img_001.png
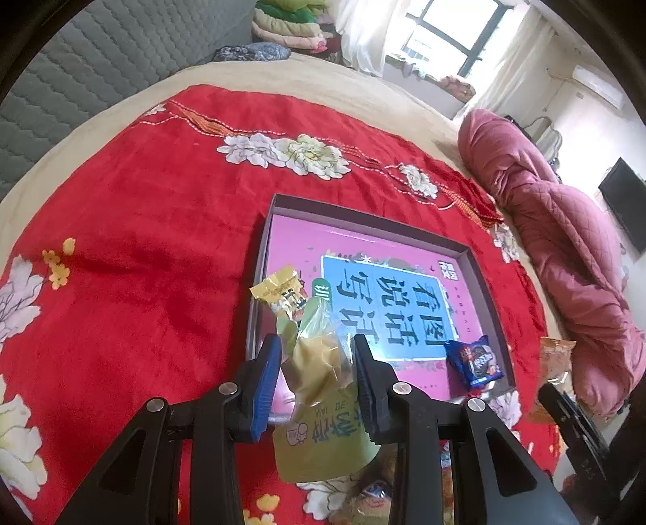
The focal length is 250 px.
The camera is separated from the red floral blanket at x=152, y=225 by 20.0 cm.
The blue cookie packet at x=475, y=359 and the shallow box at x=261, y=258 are 24.6 cm apart.
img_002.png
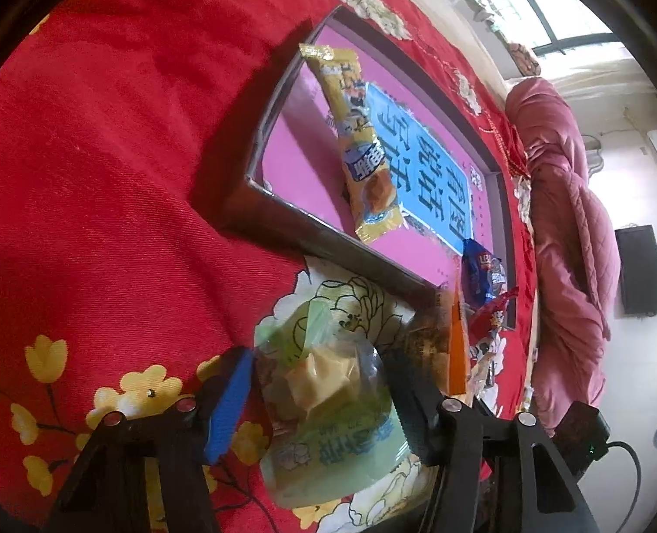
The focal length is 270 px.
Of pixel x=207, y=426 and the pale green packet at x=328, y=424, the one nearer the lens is pixel x=207, y=426.
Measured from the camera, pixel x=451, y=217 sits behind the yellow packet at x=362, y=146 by 10.6 cm.
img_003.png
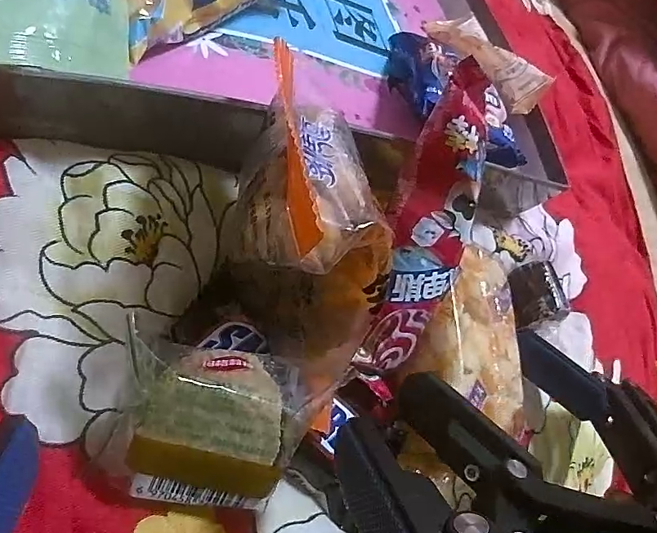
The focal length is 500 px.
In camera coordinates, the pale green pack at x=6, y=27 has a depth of 9.3 cm.
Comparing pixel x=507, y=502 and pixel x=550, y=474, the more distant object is pixel x=550, y=474.
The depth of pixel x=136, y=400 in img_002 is 6.7 cm.
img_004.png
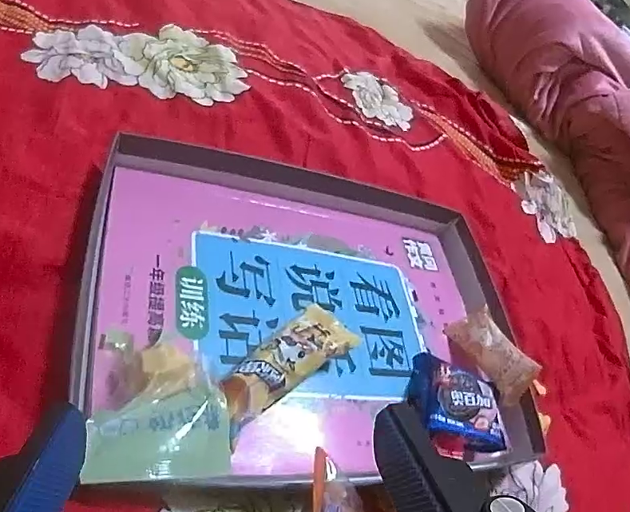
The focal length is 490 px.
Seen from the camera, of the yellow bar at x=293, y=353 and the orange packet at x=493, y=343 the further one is the orange packet.
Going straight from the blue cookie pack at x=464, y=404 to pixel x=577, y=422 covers 19.2 cm.
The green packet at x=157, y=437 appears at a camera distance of 19.6 cm.
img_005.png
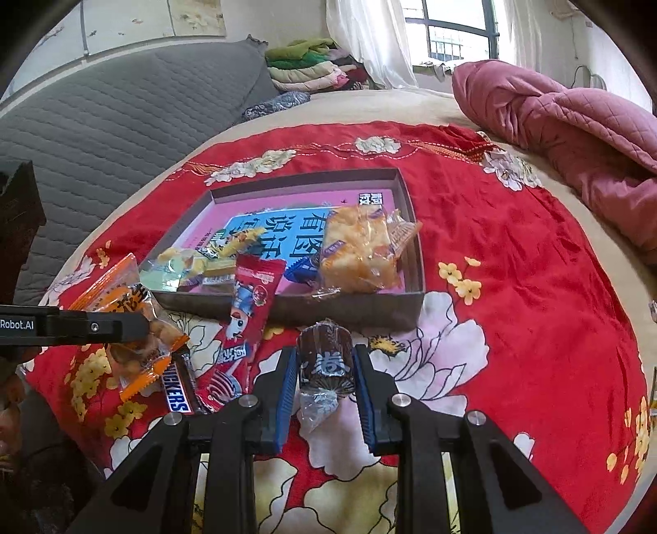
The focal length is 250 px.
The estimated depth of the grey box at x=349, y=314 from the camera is 18.2 cm.
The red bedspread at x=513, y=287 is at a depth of 19.2 cm.
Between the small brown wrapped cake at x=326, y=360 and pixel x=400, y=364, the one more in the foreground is the small brown wrapped cake at x=326, y=360.
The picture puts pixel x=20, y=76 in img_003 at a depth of 9.5 cm.
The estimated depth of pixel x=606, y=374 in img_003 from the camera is 27.3 cm.
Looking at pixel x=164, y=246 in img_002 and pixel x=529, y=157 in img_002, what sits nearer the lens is pixel x=164, y=246 in img_002.
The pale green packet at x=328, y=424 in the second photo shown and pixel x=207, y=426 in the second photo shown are 4.6 cm apart.
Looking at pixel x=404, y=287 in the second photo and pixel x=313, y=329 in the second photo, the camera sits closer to pixel x=313, y=329 in the second photo.
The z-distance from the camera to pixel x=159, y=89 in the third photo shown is 11.7 cm.
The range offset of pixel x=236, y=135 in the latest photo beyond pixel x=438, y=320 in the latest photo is 56.5 cm.
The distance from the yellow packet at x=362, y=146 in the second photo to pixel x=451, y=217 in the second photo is 14.5 cm.
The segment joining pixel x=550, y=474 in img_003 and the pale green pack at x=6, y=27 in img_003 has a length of 26.9 cm.
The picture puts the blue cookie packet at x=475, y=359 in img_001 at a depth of 22.4 cm.
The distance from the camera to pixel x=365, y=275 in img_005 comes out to 15.0 cm.
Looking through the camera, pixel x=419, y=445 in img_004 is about 10.0 cm away.
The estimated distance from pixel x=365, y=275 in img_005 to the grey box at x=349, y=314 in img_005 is 4.3 cm.
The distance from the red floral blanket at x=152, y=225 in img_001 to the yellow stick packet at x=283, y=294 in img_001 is 14.9 cm.
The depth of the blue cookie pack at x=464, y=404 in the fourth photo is 30.4 cm.
